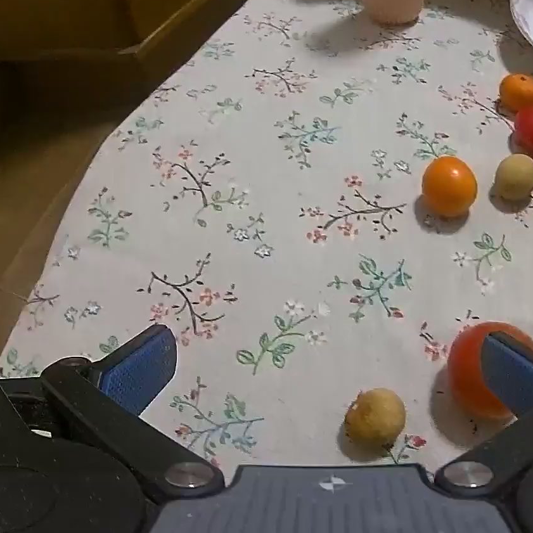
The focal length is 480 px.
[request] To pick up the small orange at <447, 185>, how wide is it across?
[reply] 3.2cm
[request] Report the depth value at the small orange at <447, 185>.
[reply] 25.9cm
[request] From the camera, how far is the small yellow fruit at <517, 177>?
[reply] 26.5cm
